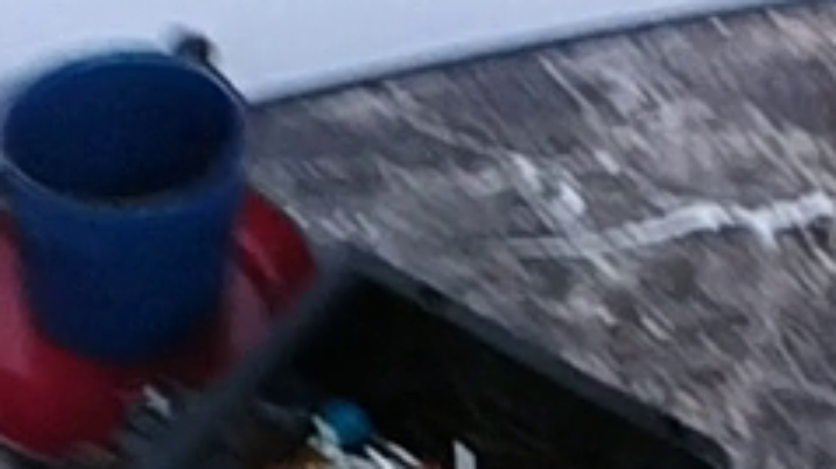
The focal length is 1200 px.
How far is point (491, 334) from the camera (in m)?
0.385
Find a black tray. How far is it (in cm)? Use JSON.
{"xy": [568, 446], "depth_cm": 39.8}
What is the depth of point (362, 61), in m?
0.599
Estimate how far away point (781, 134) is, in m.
0.622
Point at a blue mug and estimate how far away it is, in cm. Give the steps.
Location: (124, 141)
Endpoints: (114, 54), (144, 354)
Size in pixels = sqrt((144 - 114)^2 + (354 - 54)^2) = 301 px
Real size: about 11.0 cm
Distance from the camera = focal length * real size / size in pixels = 1200 * 11.0 / 301 = 43.9 cm
